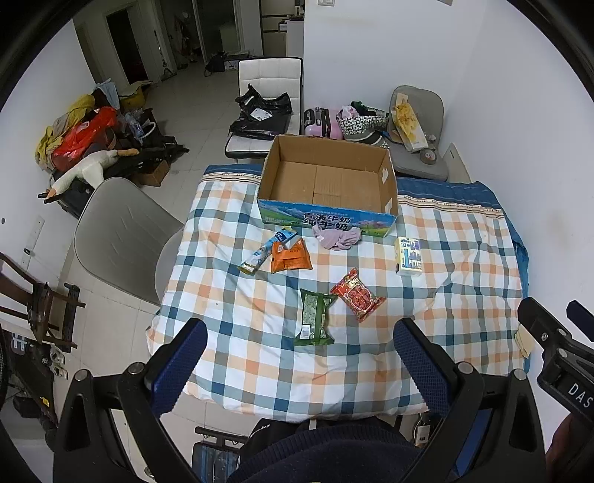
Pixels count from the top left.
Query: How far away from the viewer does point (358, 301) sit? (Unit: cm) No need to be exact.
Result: 49
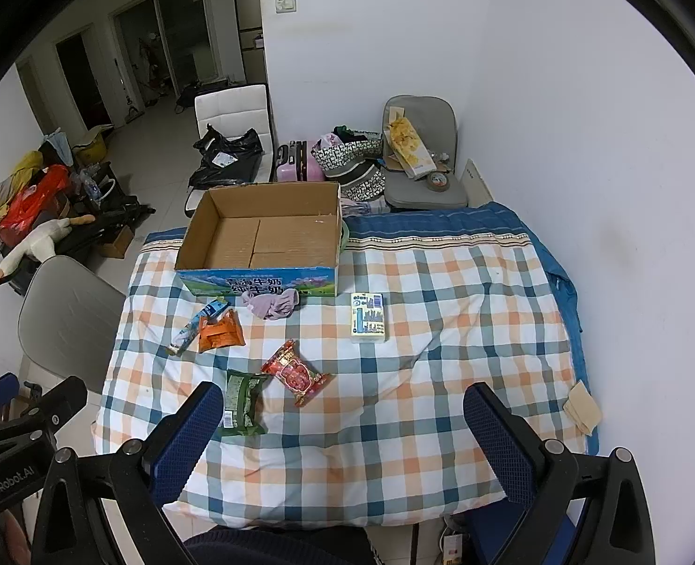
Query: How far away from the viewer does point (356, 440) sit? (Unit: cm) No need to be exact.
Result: 45
